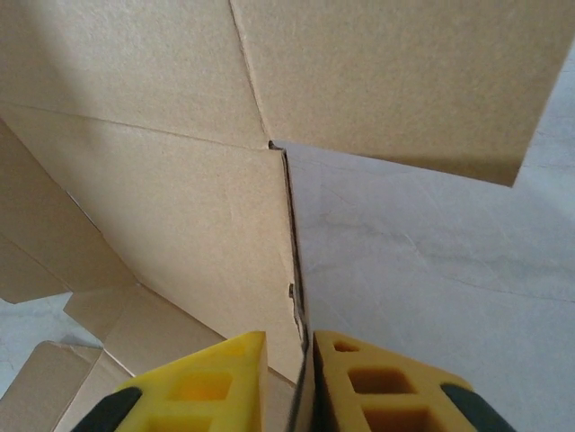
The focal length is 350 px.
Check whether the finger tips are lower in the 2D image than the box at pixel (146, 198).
Yes.

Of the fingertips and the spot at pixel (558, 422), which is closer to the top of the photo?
The fingertips.

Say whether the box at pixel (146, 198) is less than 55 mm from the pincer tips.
No.

